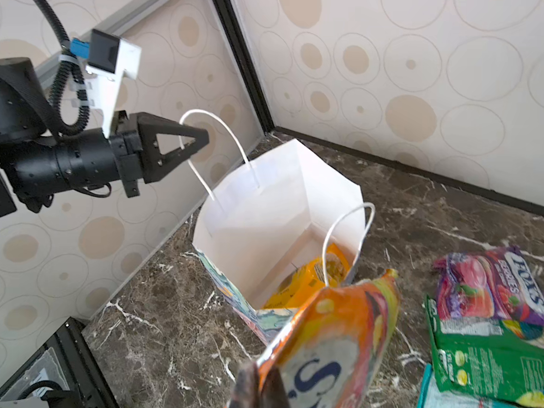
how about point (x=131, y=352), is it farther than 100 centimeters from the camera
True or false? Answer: false
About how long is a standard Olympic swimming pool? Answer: An Olympic swimming pool is 50 metres long.
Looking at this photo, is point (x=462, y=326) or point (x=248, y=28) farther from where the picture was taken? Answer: point (x=248, y=28)
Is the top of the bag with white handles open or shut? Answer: Open
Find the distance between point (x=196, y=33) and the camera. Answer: 73.9 centimeters
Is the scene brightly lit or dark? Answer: Brightly lit
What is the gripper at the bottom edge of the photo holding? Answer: It is holding a shiny orange packet.
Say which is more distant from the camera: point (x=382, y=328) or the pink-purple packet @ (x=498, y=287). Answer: the pink-purple packet @ (x=498, y=287)
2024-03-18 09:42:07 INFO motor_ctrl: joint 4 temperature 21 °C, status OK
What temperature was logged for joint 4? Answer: 21 °C
